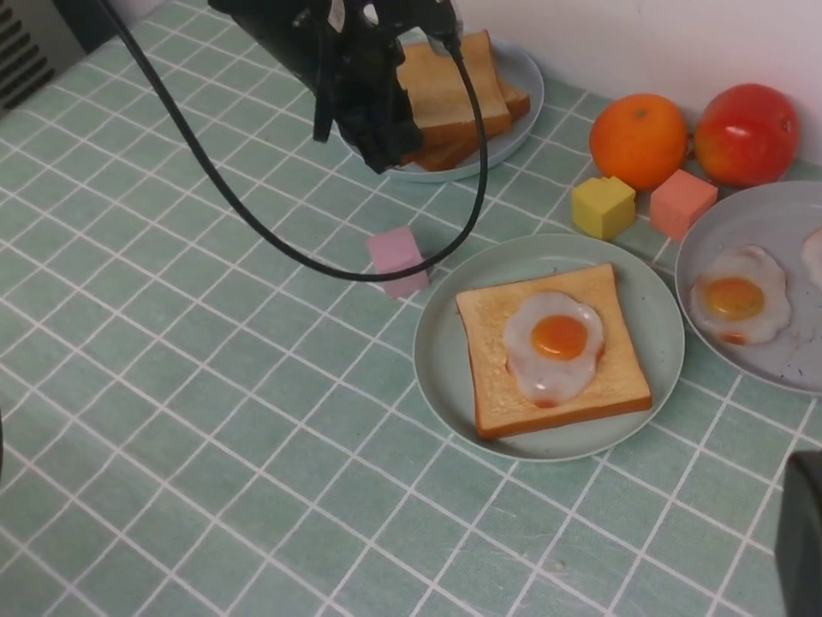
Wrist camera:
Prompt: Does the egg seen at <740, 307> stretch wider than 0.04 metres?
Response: yes

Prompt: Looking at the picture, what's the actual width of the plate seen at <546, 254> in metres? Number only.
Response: 0.19

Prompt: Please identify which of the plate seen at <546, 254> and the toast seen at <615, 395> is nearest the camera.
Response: toast

